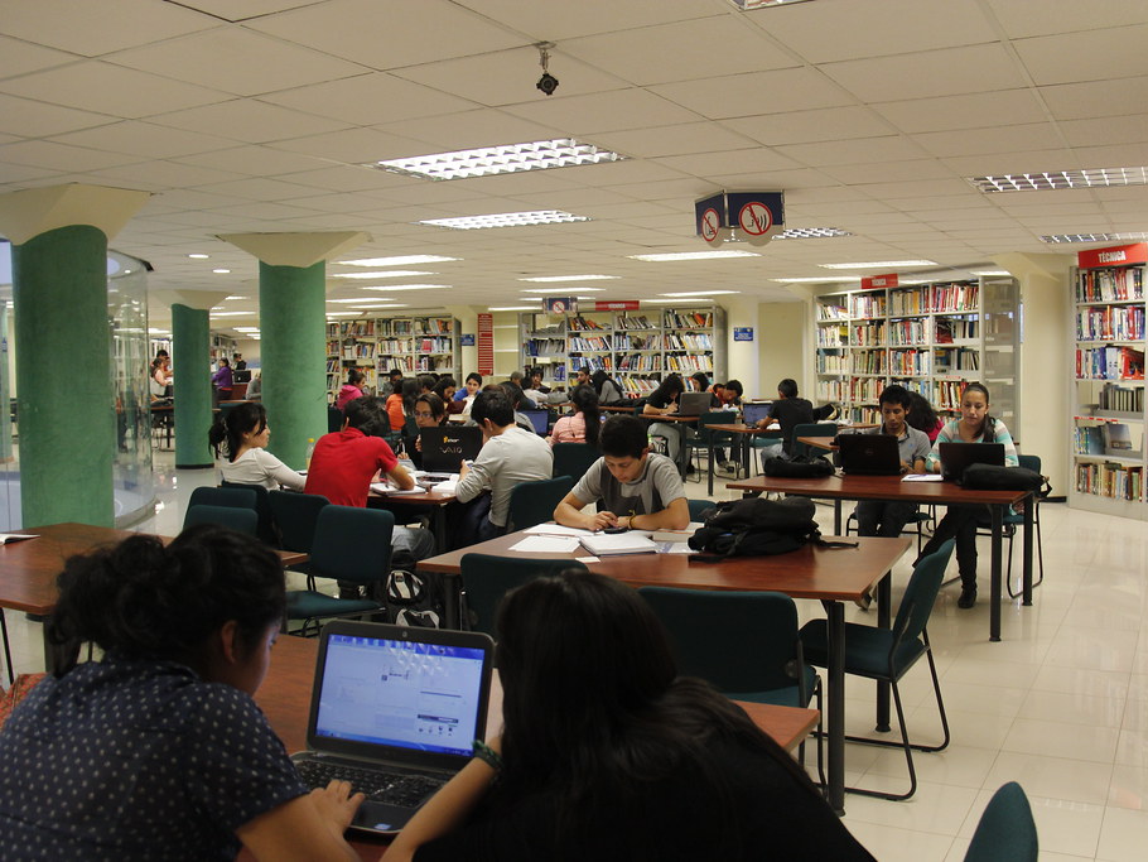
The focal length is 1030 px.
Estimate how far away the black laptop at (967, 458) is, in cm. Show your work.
Edge pixels: (939, 462), (1006, 462)
True size ≈ 39.1 cm
Size in the image = 1006 - 939 = 67 px
Depth = focal length * true size / size in the image = 1030 * 39.1 / 67 = 601.1 cm
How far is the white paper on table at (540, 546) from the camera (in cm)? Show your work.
Edge pixels: (510, 546), (579, 546)
True size ≈ 27.3 cm
Size in the image = 579 - 510 = 69 px
Depth = focal length * true size / size in the image = 1030 * 27.3 / 69 = 407.5 cm
